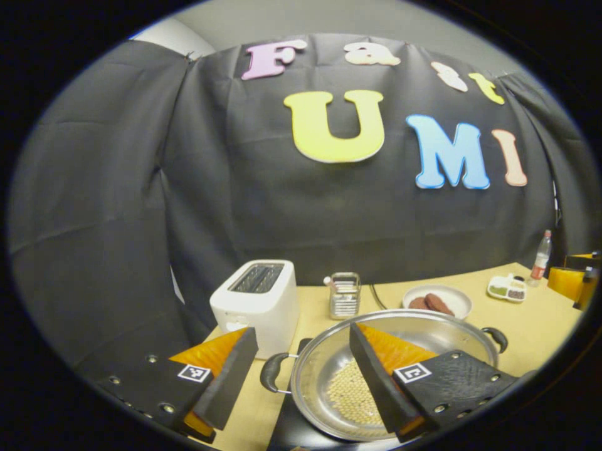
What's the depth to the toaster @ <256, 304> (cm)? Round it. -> The camera is 29 cm from the toaster @ <256, 304>.
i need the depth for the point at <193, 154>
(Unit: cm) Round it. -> The depth is 61 cm.
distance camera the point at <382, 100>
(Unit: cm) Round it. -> 54 cm from the camera.
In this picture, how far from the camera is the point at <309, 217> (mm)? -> The point at <309, 217> sits about 628 mm away.
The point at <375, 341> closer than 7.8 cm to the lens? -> no
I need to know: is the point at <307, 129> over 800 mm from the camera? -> no
